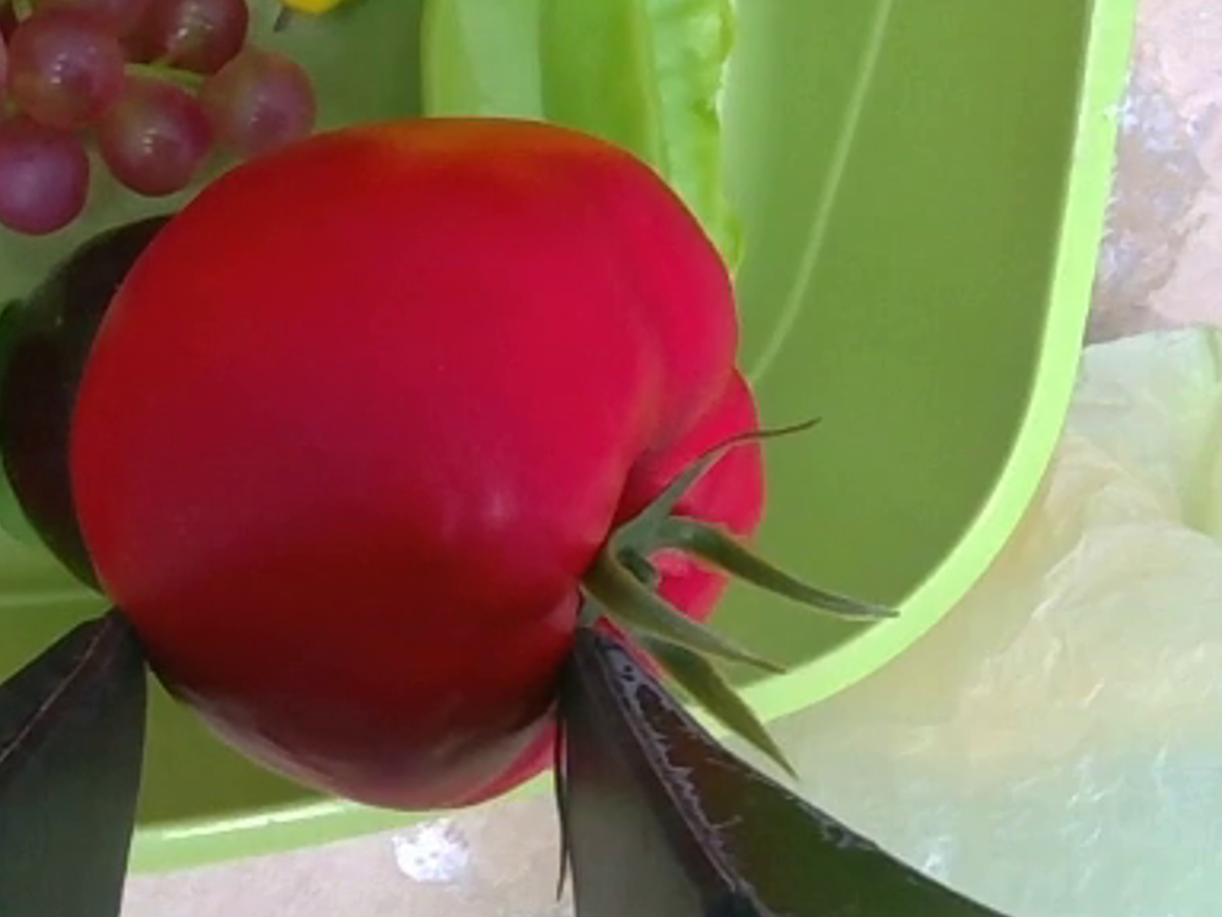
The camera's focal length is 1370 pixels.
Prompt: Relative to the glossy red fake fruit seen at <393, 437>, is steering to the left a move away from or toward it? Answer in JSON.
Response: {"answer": "toward"}

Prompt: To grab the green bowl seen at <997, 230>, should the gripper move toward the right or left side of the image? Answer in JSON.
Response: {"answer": "right"}

